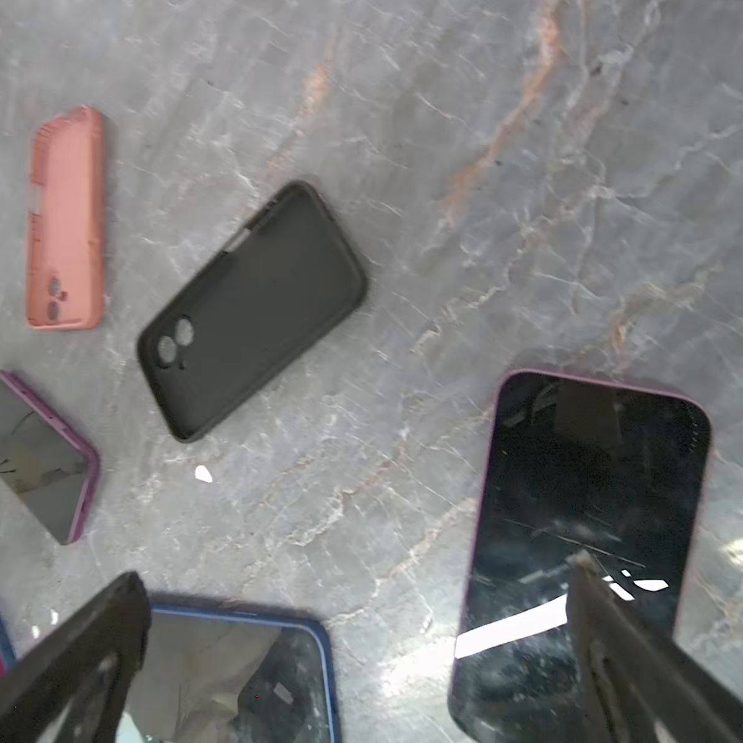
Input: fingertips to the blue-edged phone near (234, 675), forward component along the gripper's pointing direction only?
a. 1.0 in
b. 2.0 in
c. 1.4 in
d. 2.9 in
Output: d. 2.9 in
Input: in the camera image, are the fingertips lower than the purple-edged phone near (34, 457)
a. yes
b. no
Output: a. yes
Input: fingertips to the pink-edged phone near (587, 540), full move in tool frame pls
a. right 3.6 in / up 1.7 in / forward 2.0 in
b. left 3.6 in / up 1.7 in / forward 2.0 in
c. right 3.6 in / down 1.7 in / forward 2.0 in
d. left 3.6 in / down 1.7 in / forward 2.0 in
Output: c. right 3.6 in / down 1.7 in / forward 2.0 in
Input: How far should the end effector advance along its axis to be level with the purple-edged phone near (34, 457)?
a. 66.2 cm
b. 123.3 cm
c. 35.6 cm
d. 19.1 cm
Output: d. 19.1 cm
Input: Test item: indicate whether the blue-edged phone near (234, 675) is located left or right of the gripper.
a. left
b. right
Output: a. left
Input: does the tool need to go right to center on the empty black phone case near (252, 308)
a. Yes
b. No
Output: b. No
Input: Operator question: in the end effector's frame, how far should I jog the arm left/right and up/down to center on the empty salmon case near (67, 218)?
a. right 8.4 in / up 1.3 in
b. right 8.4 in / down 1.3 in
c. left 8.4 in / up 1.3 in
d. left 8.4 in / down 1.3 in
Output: c. left 8.4 in / up 1.3 in
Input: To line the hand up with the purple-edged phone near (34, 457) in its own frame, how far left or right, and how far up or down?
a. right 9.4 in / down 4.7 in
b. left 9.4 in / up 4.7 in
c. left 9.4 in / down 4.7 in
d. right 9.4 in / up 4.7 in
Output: c. left 9.4 in / down 4.7 in
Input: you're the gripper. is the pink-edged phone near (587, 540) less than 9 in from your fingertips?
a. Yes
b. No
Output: a. Yes
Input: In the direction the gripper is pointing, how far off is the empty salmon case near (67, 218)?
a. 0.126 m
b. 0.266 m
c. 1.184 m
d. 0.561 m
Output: b. 0.266 m
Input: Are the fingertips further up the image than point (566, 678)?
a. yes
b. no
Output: a. yes
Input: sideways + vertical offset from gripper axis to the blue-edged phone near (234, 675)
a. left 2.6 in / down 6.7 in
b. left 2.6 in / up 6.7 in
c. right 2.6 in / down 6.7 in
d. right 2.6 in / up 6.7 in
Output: a. left 2.6 in / down 6.7 in
